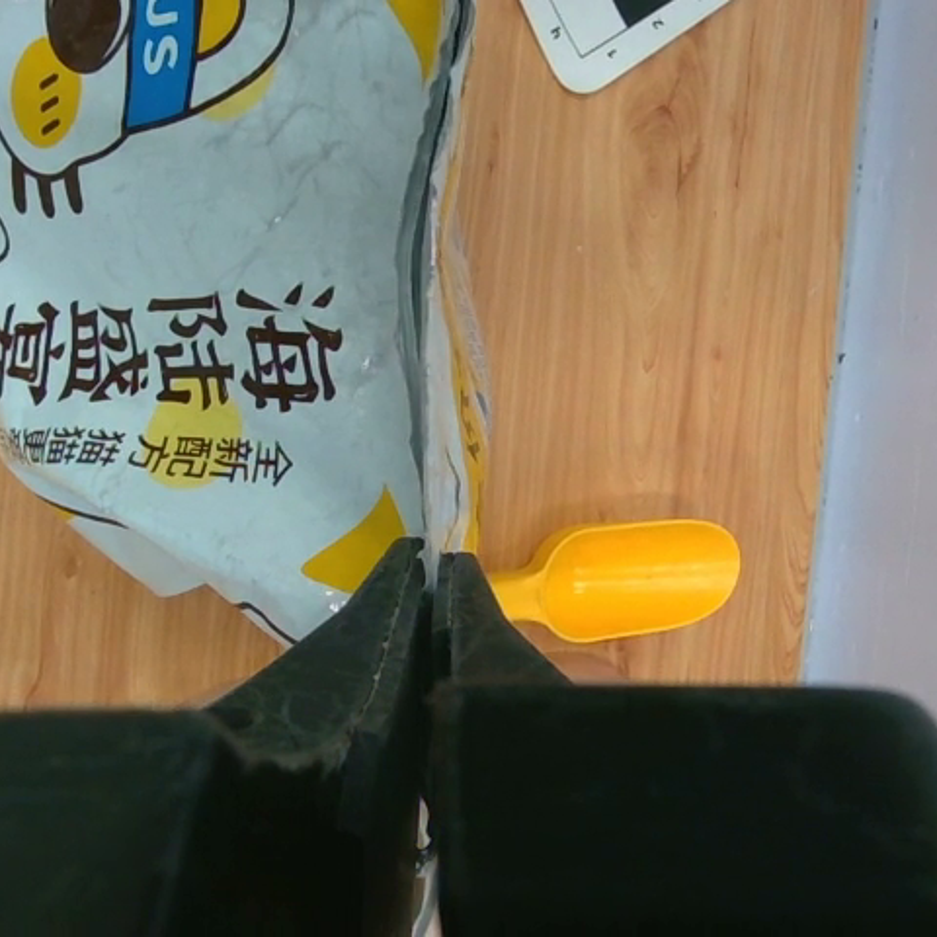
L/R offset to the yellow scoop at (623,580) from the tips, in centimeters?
8.5 cm to the right.
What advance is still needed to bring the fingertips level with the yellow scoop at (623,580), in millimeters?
147 mm.
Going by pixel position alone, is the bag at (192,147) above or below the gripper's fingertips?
Above.
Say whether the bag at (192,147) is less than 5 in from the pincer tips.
Yep.
